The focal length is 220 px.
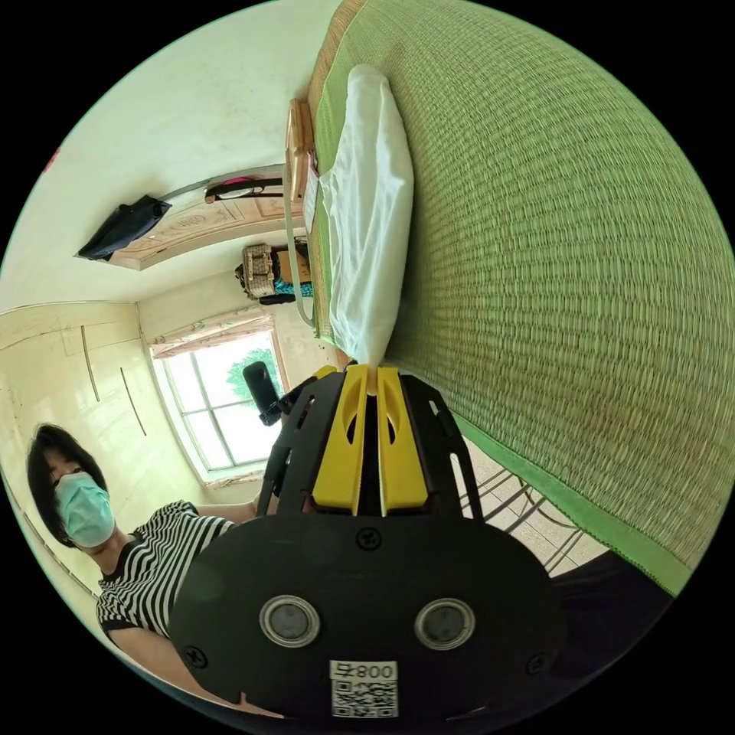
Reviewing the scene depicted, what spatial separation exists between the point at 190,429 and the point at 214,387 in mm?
1107

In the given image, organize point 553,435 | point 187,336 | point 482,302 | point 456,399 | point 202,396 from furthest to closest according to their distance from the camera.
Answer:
point 202,396 > point 187,336 > point 456,399 > point 482,302 > point 553,435

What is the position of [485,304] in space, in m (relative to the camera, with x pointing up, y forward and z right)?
(0.045, 0.124, 0.072)

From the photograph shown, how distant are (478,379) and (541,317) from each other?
0.211 feet

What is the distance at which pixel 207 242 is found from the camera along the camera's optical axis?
149.2 cm

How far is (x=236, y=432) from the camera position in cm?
337.1

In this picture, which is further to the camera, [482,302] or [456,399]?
[456,399]

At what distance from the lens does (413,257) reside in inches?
7.71

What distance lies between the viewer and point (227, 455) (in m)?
3.432

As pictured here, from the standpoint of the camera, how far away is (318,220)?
623 mm

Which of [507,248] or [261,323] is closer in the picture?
[507,248]

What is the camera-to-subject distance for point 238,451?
3493 mm

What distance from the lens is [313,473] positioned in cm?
6.6

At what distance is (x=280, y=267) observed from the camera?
2154 mm

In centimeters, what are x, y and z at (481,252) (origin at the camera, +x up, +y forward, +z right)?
(7.8, 11.5, 7.0)

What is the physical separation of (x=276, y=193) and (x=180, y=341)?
2741 millimetres

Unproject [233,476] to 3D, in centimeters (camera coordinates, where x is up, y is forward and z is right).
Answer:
(-187.0, 322.3, -254.7)

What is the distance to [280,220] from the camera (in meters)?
1.678

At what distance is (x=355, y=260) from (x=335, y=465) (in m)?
0.327

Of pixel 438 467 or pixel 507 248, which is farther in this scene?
pixel 507 248

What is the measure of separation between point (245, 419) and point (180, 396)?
4.217 ft

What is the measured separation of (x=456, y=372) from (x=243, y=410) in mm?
3910

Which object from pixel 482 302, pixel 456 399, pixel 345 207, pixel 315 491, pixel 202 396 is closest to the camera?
pixel 315 491
